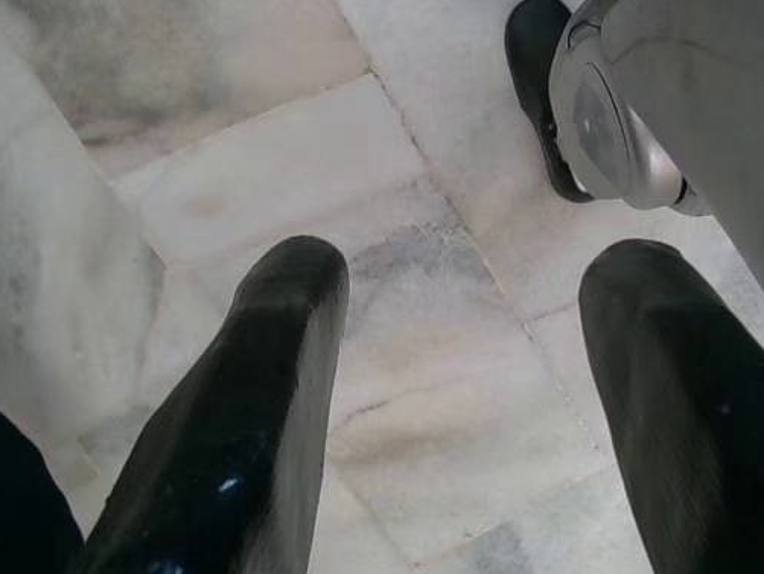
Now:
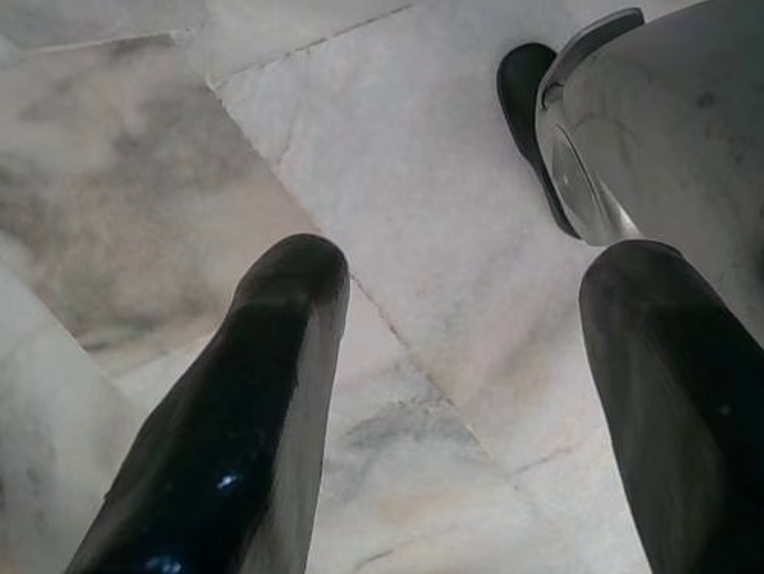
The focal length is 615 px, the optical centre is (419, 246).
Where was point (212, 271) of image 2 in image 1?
[227, 62]
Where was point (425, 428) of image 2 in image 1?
[437, 260]
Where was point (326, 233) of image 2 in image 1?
[351, 25]
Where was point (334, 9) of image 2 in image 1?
out of view
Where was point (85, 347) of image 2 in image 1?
[84, 141]
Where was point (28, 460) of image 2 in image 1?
[12, 267]
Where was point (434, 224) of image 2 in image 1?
[468, 23]
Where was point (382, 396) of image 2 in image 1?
[395, 219]
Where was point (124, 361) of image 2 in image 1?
[123, 159]
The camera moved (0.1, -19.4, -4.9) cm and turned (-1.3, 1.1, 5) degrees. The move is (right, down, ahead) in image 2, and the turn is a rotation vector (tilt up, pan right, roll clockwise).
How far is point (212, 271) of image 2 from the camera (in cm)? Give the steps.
In image 1: (227, 62)
Lens distortion: small
With the camera's turn undone = (227, 62) rotated by (1.3, -1.1, -5) degrees = (196, 64)
Parallax in y = 64 − 271 = -207 px
Pixels from centre = 64 − 246 = -182 px
Depth = (focal length × move down − pixels from centre × move ahead) / parallax = (615 × (-19.4) − (-182) × (-4.9)) / (-207) = (-11931 − 891.8) / (-207) = -12822.8 / (-207) = 61.9 cm
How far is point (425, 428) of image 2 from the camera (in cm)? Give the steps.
In image 1: (437, 260)
Lens distortion: small
With the camera's turn undone = (437, 260) rotated by (1.3, -1.1, -5) degrees = (426, 245)
Parallax in y = 245 − 428 = -183 px
Pixels from centre = 245 − 246 = -1 px
Depth = (focal length × move down − pixels from centre × move ahead) / parallax = (615 × (-19.4) − (-1) × (-4.9)) / (-183) = (-11931 − 4.9) / (-183) = -11935.9 / (-183) = 65.2 cm
